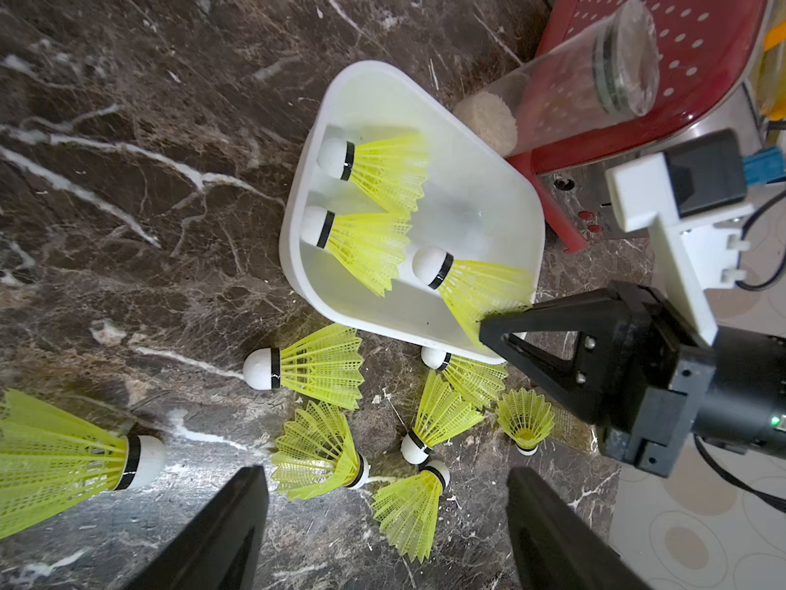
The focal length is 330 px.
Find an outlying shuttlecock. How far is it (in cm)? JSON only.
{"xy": [407, 500], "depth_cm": 29.8}
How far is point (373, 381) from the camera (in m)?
0.303
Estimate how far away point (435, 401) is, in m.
0.309
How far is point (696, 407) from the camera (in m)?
0.144
